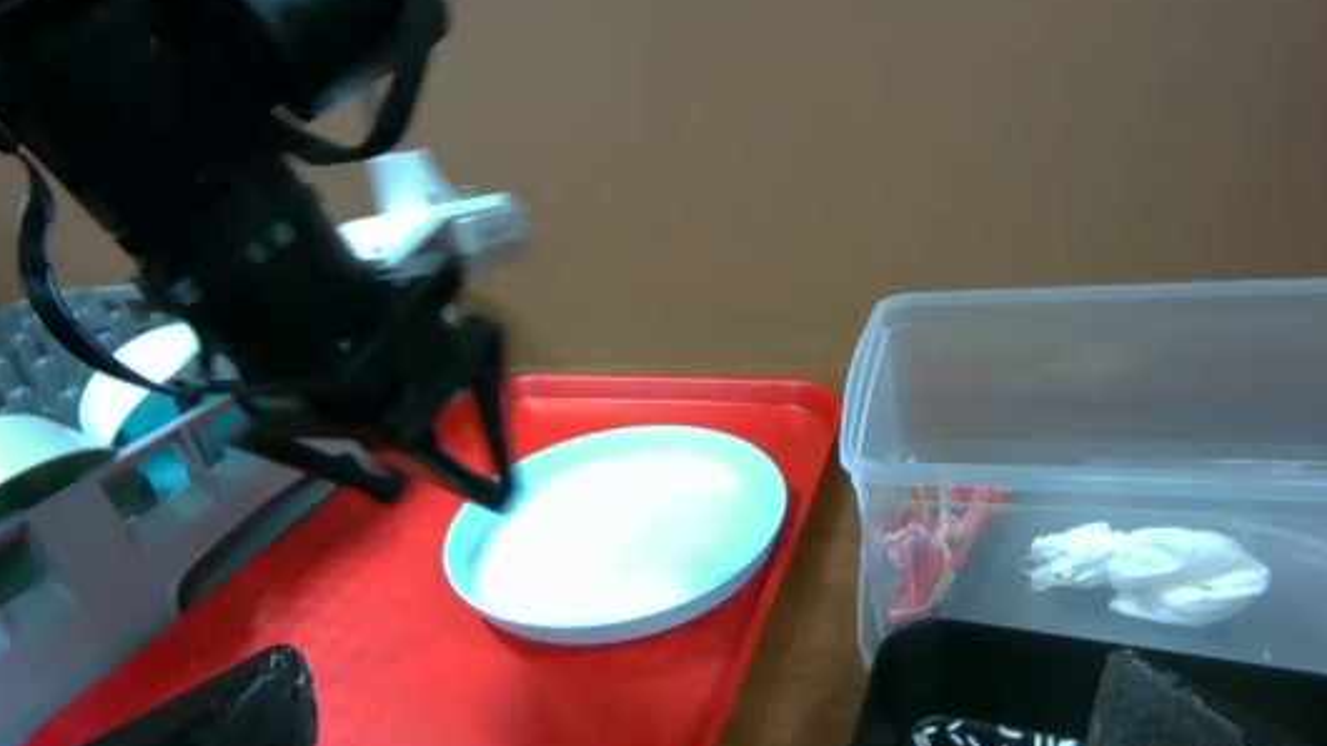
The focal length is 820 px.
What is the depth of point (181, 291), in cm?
24.5
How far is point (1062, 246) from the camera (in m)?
0.533
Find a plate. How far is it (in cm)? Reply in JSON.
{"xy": [629, 539], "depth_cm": 44.5}
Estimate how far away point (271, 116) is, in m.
0.248
